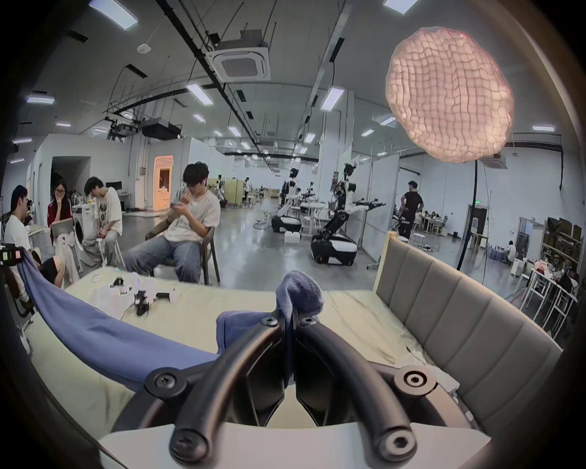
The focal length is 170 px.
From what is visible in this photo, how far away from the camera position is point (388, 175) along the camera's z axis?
7.649ft

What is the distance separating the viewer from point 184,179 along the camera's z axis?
3.978 feet

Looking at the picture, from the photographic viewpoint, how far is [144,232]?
127.00 inches

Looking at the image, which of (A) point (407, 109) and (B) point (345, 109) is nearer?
(A) point (407, 109)

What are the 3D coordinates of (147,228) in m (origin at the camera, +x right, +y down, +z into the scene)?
(-3.812, -0.176, 3.510)

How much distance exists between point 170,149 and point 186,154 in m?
0.867

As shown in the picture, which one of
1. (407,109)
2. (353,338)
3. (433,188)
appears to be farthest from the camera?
(433,188)

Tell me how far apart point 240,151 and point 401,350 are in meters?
8.169

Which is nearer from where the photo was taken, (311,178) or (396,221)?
(396,221)

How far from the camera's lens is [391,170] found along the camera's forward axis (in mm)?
2237

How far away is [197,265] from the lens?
100.4cm

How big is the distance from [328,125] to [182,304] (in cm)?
624.7

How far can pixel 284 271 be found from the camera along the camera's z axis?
2.232 meters

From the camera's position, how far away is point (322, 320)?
723 mm

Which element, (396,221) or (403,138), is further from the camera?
(403,138)

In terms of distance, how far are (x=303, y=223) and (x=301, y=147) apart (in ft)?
13.532

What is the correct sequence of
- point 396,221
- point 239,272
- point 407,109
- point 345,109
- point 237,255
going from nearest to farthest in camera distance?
point 407,109
point 239,272
point 237,255
point 396,221
point 345,109

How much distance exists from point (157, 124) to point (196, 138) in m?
2.213

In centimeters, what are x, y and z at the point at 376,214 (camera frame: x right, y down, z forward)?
(143.4, -35.1, 275.5)

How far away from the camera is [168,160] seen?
17.800 ft

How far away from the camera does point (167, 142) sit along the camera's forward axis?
203.24 inches

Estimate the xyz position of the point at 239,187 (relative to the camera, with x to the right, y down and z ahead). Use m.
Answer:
(-2.169, -1.904, 6.612)

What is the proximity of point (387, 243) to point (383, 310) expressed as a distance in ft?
1.213
